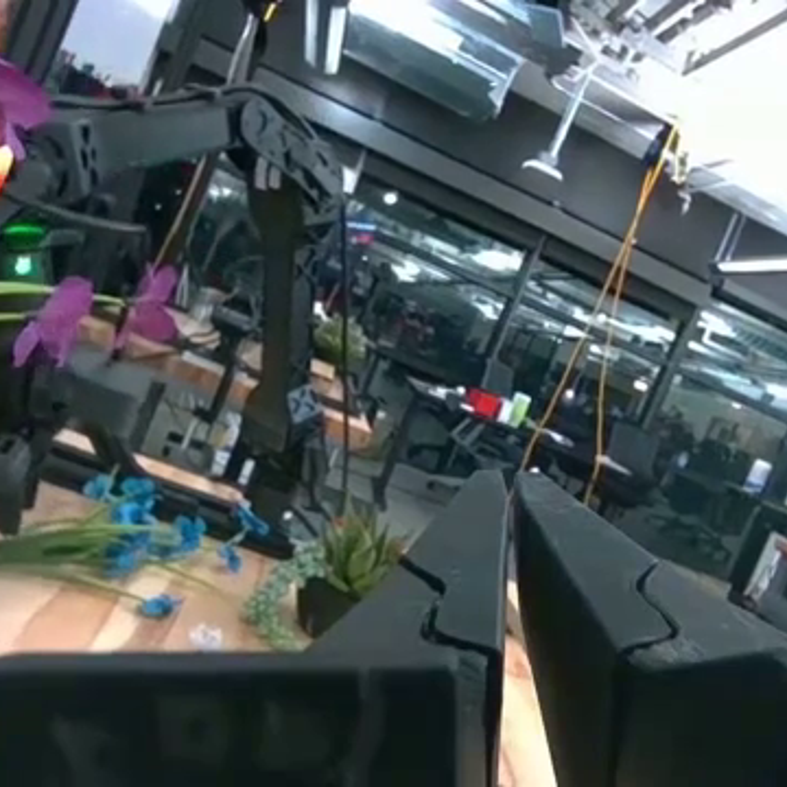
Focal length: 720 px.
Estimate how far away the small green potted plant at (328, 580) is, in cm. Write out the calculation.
Actual size: about 10.1 cm
Edges: (298, 611), (383, 526)
Size in pixels = sqrt((383 - 298)^2 + (611 - 526)^2) = 120 px
Depth = focal length * actual size / size in pixels = 720 * 10.1 / 120 = 60.6 cm
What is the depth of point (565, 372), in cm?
457.8
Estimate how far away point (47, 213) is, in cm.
43.2
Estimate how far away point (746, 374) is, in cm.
474.8
